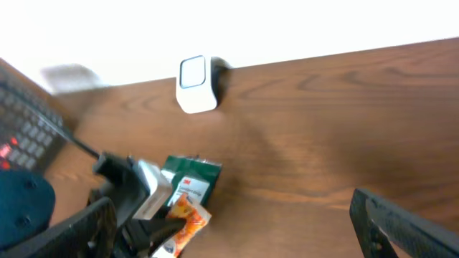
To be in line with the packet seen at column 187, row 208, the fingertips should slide 2.0in to the left.
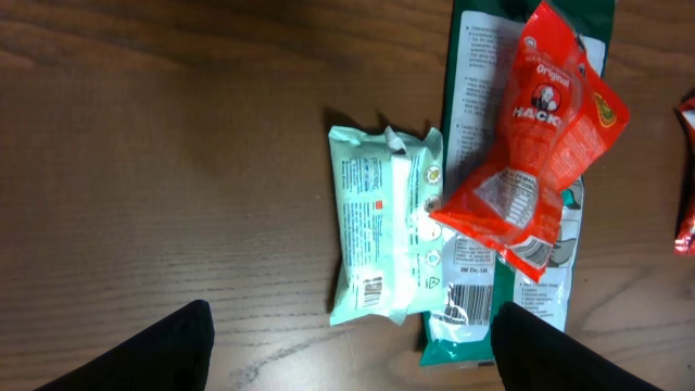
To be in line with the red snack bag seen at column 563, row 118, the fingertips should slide 5.1in to the right.
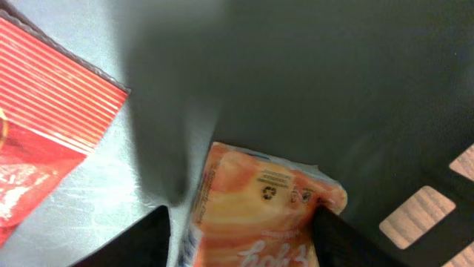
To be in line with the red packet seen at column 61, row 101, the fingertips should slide 2.2in to the left.
